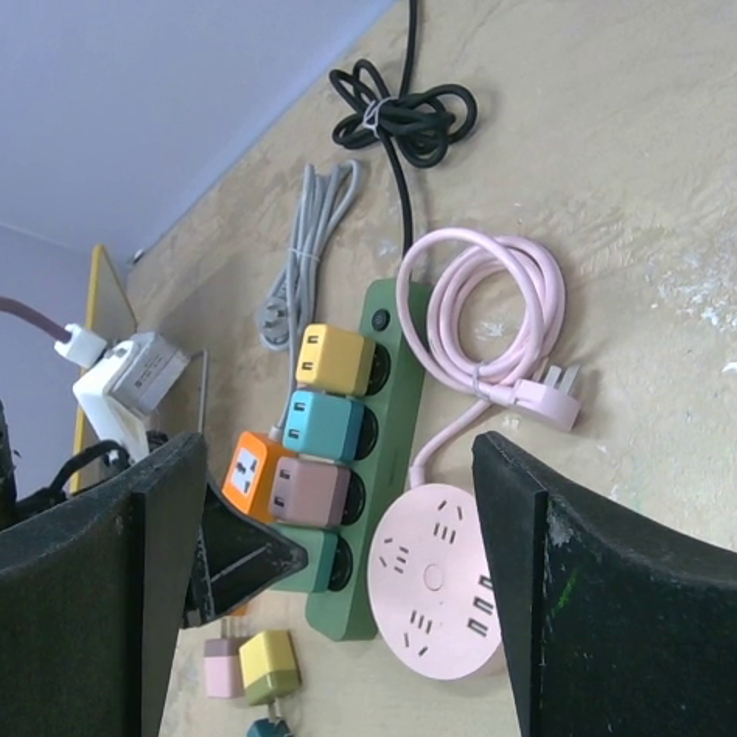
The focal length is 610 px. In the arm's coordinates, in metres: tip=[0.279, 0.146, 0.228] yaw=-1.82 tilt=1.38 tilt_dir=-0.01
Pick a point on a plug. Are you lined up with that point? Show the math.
Plug: at (546, 400)
Going straight down, the gripper lands at: (698, 524)
Gap right in the image ≈ -0.048 m
Gap up in the image ≈ 0.066 m
Image right, in the arm's axes = (cos(yaw), sin(yaw)) = (cos(-1.82), sin(-1.82)) = (-0.247, -0.969)
Image up, in the arm's axes = (-sin(yaw), cos(yaw)) = (0.969, -0.247)
Move = gap right · image right + gap up · image up = -0.048 · (-0.247, -0.969) + 0.066 · (0.969, -0.247) = (0.076, 0.030) m
New position = tip + move = (0.279, 0.146) + (0.076, 0.030) = (0.355, 0.176) m
Distance to move = √(0.076² + 0.030²) = 0.082 m
Lined up (within 0.02 m)? 0.082 ≥ 0.02, so no
